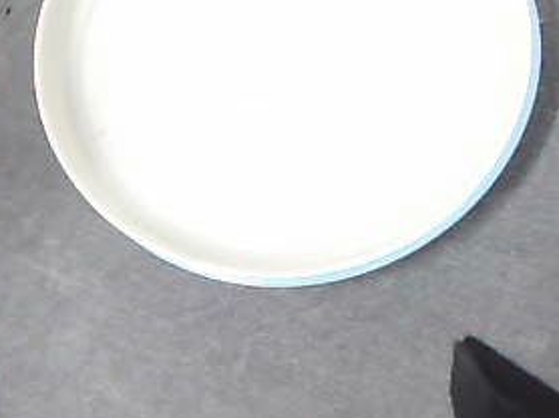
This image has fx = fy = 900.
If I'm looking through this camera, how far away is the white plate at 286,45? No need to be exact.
16 inches
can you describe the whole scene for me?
a round white plate or shallow dish with a light blue edge sits on a grey surface, cut off by the top of the photo. it looks empty, though its middle is washed out. a black piece, probably part of the gripper, pokes in at the bottom right corner.
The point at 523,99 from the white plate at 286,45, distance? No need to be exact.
4 inches
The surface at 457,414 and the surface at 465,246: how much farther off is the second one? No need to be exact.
9 inches
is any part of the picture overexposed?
yes, the bright white middle
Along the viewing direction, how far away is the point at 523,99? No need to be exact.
14 inches
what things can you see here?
a round white dish, a grey surface, a black gripper tip
